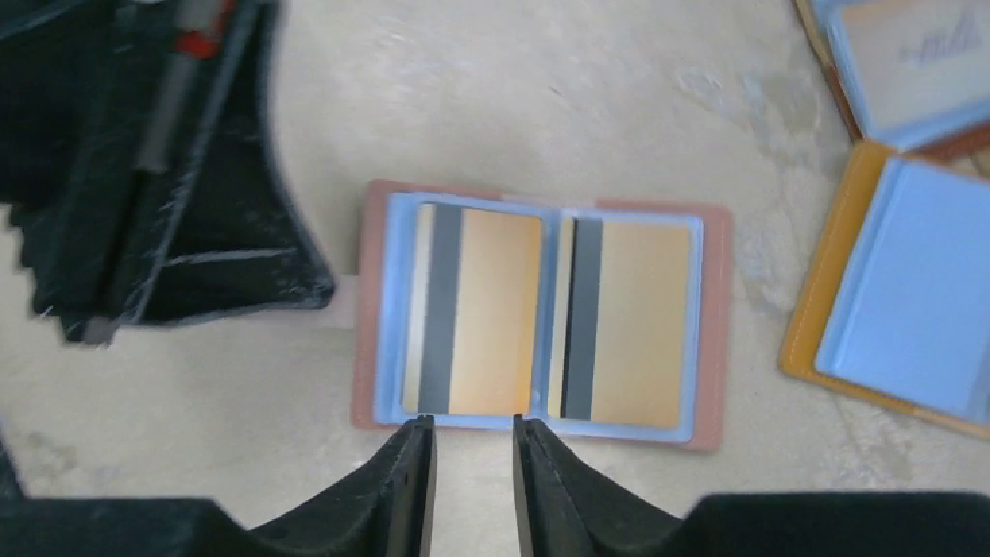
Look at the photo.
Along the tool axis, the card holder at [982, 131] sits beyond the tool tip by 14.1 centimeters.
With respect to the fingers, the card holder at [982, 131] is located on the right.
